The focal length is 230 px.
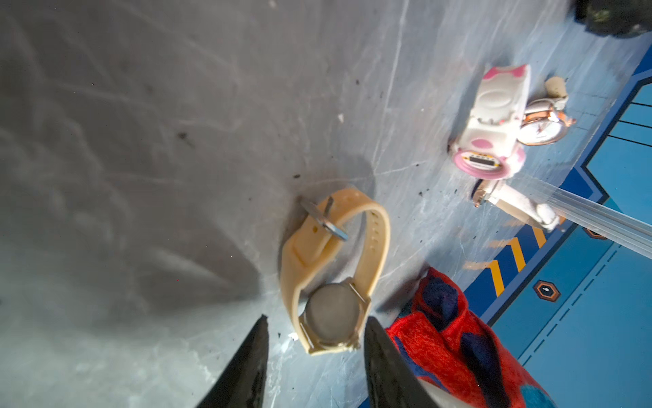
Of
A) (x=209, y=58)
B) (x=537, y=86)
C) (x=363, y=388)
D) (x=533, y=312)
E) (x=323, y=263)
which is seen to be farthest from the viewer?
(x=533, y=312)

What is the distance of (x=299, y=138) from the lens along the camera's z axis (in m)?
0.075

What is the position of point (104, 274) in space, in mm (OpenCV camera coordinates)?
(-58, 19, 61)

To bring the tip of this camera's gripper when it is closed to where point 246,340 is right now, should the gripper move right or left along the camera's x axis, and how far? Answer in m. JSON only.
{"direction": "left", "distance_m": 0.025}

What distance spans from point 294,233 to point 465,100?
0.111 m

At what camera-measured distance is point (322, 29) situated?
62 mm

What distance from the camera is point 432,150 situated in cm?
12.8

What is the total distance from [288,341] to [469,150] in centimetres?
14.8

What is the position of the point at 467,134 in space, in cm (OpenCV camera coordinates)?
(7.7, -3.2, 11.8)

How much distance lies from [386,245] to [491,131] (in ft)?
0.238

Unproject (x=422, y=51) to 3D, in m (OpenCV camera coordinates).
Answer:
(0.039, -0.052, 0.086)

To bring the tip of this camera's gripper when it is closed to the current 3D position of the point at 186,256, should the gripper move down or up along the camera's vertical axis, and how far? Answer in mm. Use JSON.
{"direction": "up", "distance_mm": 34}

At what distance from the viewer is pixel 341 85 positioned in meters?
0.073

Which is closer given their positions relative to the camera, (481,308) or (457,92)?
(457,92)

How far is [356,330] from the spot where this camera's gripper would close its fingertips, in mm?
26

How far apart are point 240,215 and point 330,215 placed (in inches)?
1.26

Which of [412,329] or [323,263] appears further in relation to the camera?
[412,329]

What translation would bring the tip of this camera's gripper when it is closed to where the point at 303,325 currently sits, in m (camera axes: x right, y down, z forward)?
(-0.008, 0.006, 0.015)

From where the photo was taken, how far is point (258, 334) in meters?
0.082

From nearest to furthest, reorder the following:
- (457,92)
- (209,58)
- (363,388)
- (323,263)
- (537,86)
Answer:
(209,58), (323,263), (457,92), (537,86), (363,388)

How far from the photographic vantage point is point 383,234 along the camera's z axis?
0.108m

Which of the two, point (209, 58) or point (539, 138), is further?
point (539, 138)

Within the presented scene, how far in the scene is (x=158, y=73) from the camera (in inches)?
1.88

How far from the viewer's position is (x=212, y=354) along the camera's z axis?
106mm

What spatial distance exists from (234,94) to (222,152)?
1.5cm

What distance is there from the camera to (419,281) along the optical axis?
0.813 feet

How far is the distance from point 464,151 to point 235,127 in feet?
0.388
